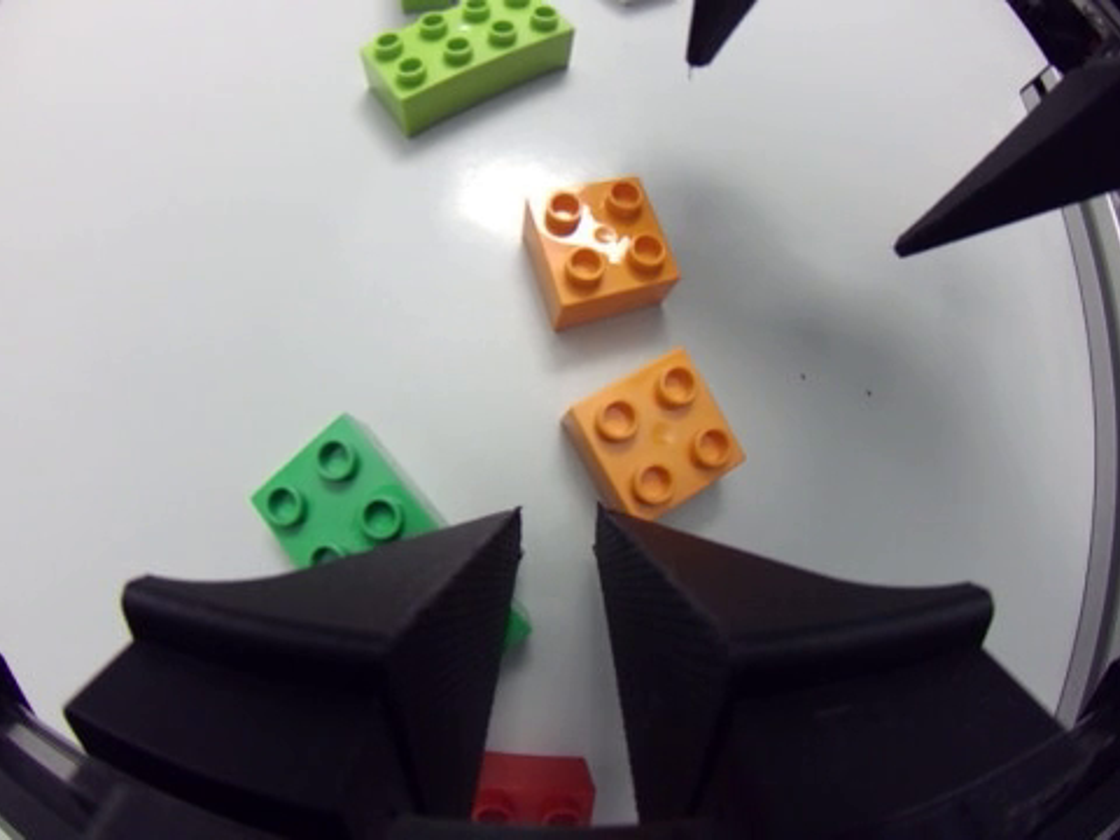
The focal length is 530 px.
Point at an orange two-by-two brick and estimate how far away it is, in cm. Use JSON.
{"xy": [596, 243], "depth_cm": 12.7}
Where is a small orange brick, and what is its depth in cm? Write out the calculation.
Location: (649, 430)
Edge pixels: (620, 381), (685, 497)
Span in pixels = √((685 - 620)² + (497 - 381)²) = 133 px
True span ≈ 3.0 cm
Depth = focal length × true span / span in pixels = 530 × 3.0 / 133 = 12.0 cm
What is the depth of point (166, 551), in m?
0.12
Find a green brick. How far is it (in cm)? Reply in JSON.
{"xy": [488, 45], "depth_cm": 14.0}
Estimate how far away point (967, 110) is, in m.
0.19
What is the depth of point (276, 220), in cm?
14.0
